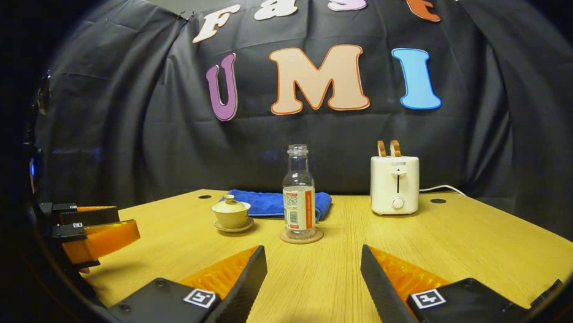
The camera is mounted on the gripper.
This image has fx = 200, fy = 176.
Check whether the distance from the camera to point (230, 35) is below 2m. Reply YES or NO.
YES.
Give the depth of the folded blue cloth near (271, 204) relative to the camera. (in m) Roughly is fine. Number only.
0.52
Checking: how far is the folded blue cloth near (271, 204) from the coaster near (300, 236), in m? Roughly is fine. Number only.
0.19
